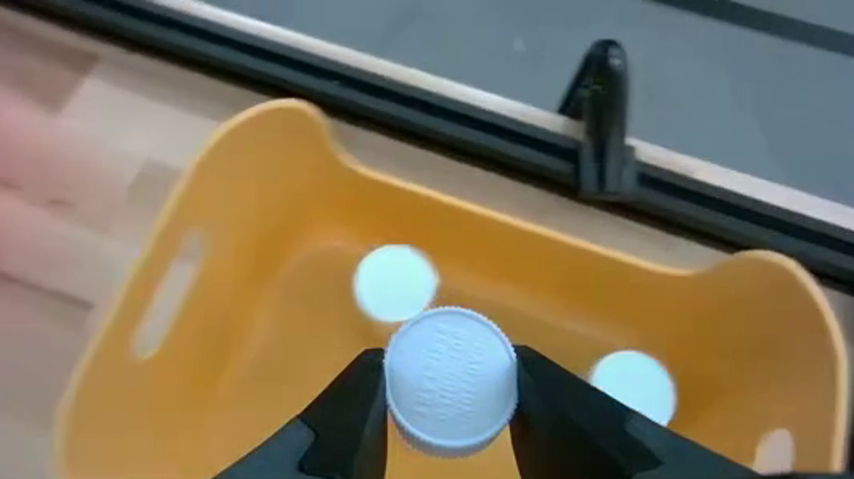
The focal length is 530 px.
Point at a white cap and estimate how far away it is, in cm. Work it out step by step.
Position in the image: (451, 359)
Endpoints: (447, 307), (454, 455)
Span in the image = √((454 - 447)² + (455 - 307)²) = 148 px
Real span ≈ 2.8 cm
Distance from the camera = focal length · real span / span in the image = 530 · 2.8 / 148 = 10.0 cm
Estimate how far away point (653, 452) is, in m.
0.06
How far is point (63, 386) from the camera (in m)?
0.22
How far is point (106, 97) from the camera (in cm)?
26.6
